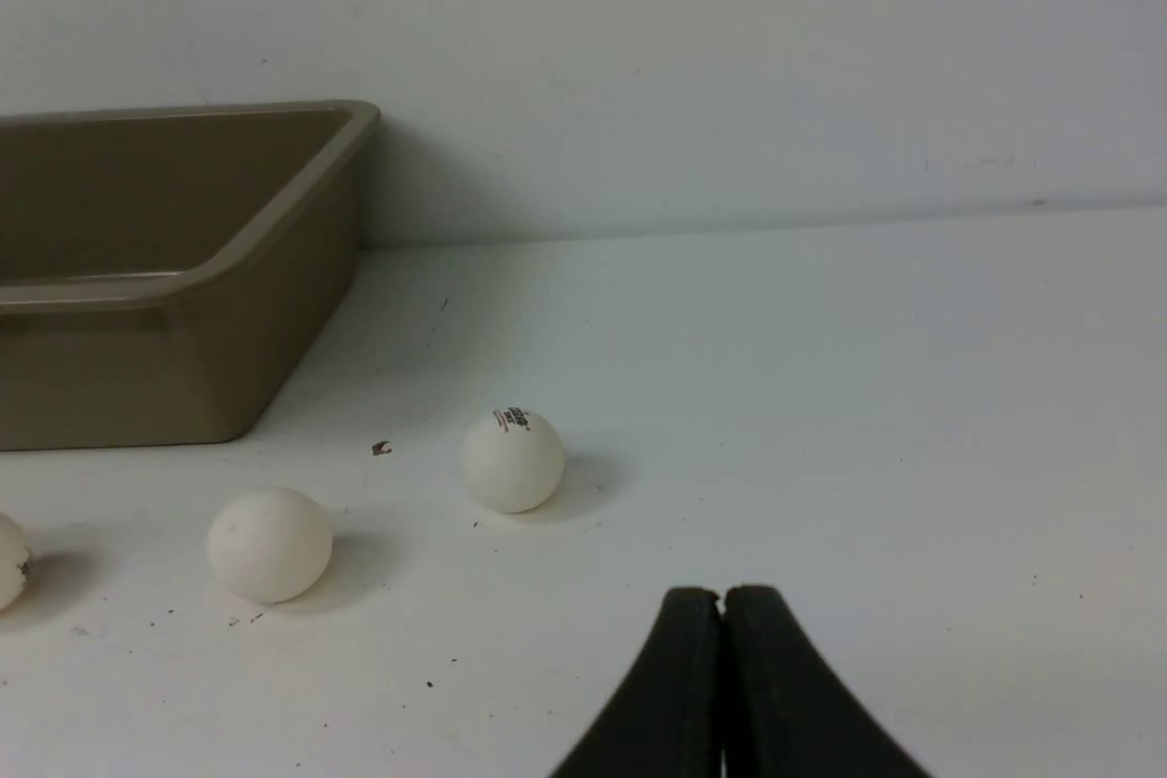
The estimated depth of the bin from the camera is 39.2 cm.
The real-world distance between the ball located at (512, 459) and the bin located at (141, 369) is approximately 16.2 cm.
